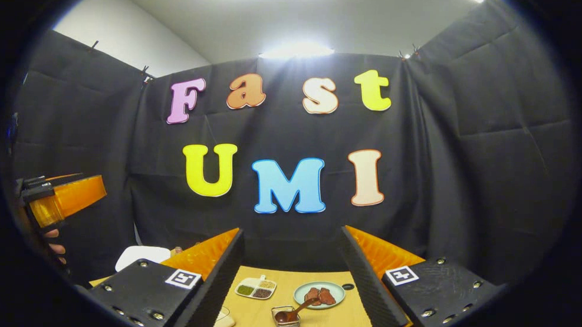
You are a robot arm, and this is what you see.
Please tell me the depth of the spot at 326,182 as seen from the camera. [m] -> 0.873
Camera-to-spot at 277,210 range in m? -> 0.890
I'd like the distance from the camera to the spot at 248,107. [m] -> 0.936
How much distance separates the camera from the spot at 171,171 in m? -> 0.929
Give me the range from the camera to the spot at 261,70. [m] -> 0.955
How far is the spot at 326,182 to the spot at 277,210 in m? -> 0.280
